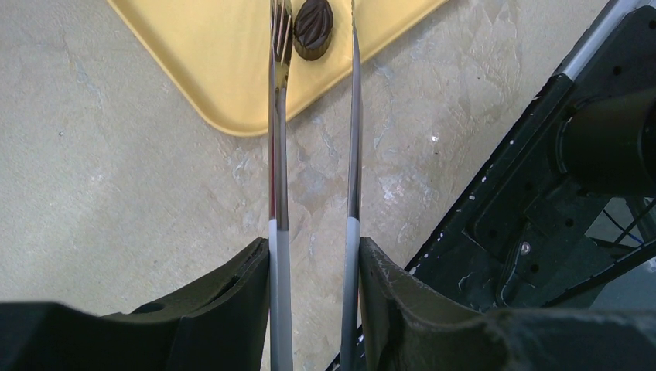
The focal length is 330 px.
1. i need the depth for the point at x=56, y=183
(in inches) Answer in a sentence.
The point at x=56, y=183 lies at roughly 7.9 inches from the camera.
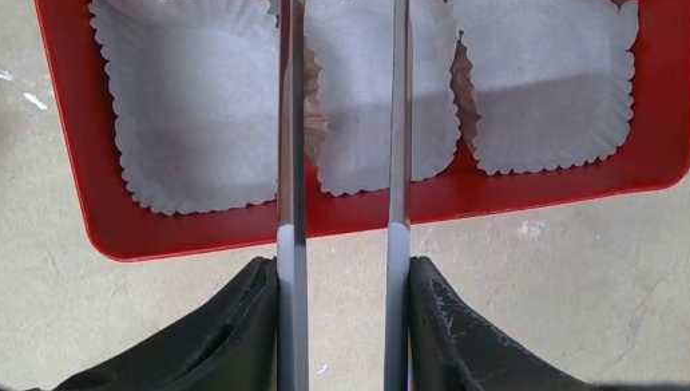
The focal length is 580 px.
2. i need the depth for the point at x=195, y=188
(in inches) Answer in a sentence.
The point at x=195, y=188 lies at roughly 9.1 inches from the camera.
